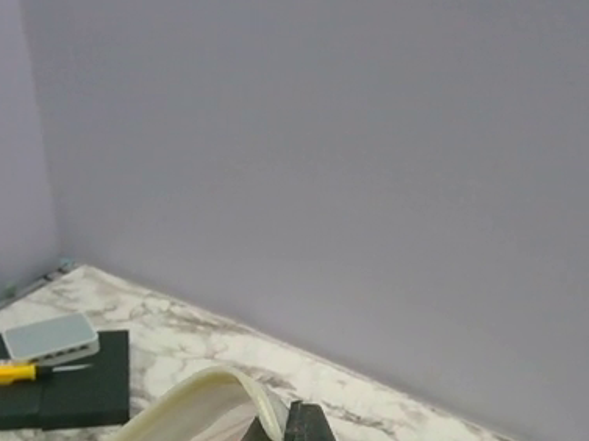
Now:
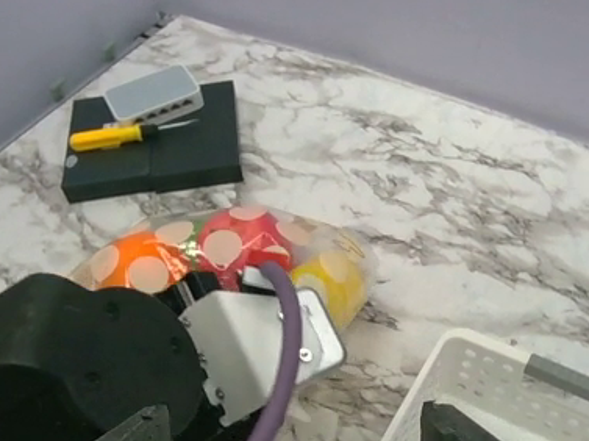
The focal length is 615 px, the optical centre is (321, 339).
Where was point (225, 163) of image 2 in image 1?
[115, 406]
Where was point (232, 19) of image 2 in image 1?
[132, 274]
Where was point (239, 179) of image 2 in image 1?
[126, 421]
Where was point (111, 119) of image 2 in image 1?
[6, 357]
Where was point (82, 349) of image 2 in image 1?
moved
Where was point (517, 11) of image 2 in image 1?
[375, 302]
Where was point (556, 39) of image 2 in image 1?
[406, 326]
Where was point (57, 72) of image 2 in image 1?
out of view
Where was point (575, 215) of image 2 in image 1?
out of view
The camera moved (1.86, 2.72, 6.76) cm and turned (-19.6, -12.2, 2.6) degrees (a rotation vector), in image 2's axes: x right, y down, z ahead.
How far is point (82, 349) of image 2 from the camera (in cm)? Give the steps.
Same point in image 1: it moved, so can't triangulate
Depth by eye ≈ 19.4 cm
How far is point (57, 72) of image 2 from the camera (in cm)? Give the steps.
Same point in image 1: out of view, so can't triangulate
Depth by eye ≈ 83.6 cm
